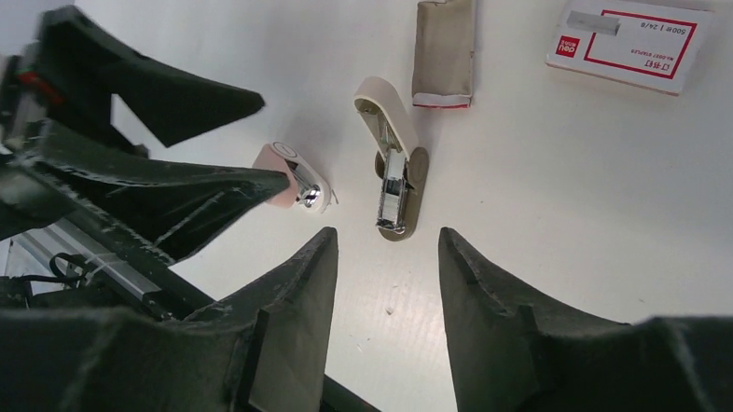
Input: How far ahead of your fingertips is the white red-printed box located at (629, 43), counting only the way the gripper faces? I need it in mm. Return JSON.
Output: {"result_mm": 102}
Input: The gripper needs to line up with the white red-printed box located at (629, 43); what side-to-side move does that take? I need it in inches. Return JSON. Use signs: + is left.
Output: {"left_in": -4.8}
